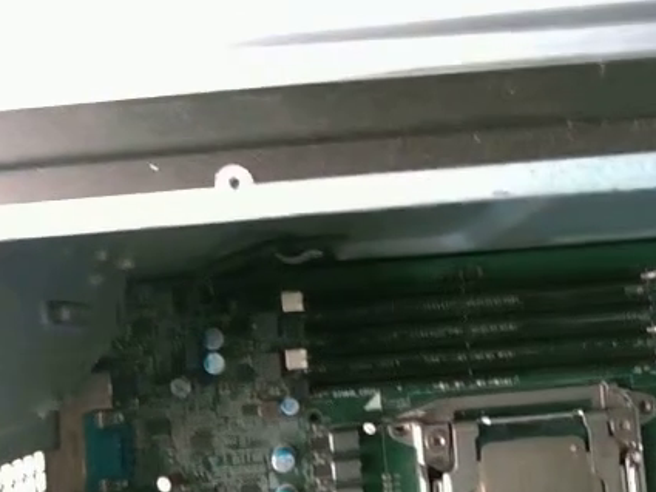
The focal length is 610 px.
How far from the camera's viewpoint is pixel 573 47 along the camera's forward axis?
0.865ft

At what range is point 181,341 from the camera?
233 mm

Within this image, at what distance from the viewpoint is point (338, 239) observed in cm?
21.7

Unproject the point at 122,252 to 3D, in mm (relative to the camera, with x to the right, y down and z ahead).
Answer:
(-59, 2, 176)

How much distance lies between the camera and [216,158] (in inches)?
3.47

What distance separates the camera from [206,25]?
0.881 feet

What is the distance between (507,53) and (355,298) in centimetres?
12.5

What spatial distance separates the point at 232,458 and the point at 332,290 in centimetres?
7.4

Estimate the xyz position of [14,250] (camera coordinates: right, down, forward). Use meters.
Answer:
(-0.066, 0.001, 0.130)

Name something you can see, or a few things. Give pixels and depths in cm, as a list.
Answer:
- cpu cover (439, 480): 21.8 cm

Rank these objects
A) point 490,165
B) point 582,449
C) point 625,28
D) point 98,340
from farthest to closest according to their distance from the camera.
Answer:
point 625,28 → point 582,449 → point 98,340 → point 490,165

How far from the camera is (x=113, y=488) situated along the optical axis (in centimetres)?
21.9

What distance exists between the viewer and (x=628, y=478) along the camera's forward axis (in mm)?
215

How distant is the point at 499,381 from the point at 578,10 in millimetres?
163

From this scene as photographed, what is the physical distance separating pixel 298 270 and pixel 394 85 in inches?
6.00

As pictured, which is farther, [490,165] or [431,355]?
[431,355]

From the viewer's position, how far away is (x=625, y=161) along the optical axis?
8.7 centimetres

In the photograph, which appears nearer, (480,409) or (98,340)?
(98,340)
